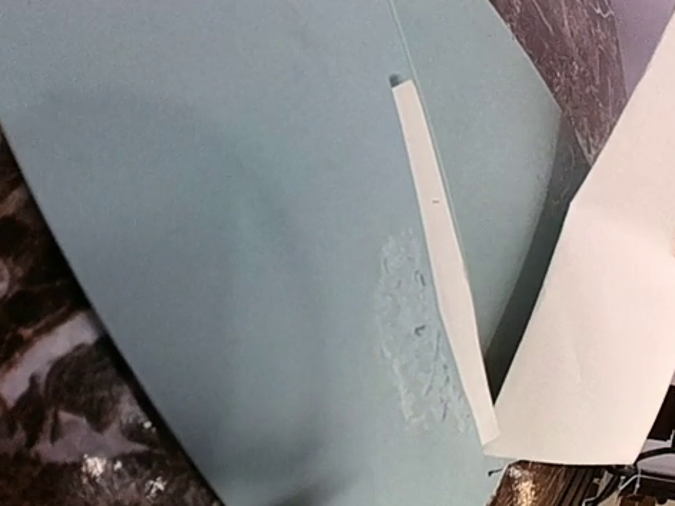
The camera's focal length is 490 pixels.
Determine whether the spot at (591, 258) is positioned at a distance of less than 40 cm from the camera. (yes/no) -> Yes
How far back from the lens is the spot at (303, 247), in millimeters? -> That's 103 mm.
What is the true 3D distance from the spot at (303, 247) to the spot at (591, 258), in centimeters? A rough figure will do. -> The distance is about 11 cm.
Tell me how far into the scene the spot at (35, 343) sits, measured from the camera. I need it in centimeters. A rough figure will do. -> That's 6 cm.
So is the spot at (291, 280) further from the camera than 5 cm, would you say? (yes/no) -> Yes
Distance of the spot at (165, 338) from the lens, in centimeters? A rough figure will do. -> That's 8 cm.
